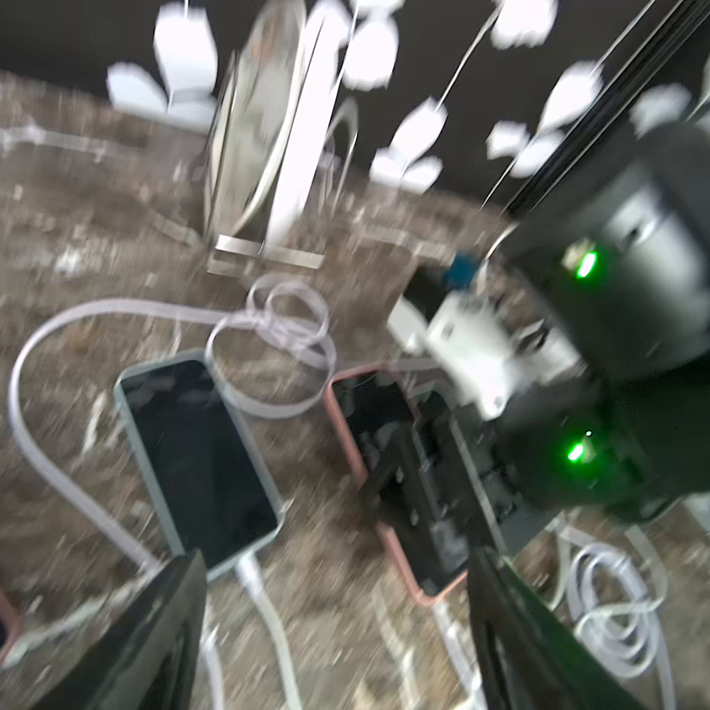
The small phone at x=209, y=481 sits 8.3 inches from the gripper's fingertips.
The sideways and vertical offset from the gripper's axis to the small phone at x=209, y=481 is 3.5 inches to the left and 4.7 inches down.
